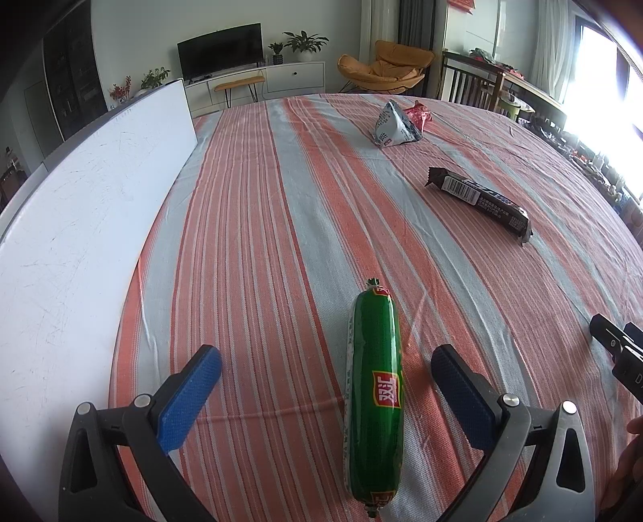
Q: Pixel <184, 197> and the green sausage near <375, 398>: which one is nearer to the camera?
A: The green sausage near <375, 398> is nearer the lens.
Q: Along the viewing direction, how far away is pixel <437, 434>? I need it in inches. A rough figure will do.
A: Roughly 3 in.
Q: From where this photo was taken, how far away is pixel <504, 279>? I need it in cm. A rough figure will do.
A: The camera is 13 cm from pixel <504, 279>.
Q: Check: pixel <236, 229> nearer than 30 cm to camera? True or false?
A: True
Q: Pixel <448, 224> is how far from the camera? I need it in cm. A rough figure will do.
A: Its depth is about 16 cm.
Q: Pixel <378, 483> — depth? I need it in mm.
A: 61 mm from the camera.
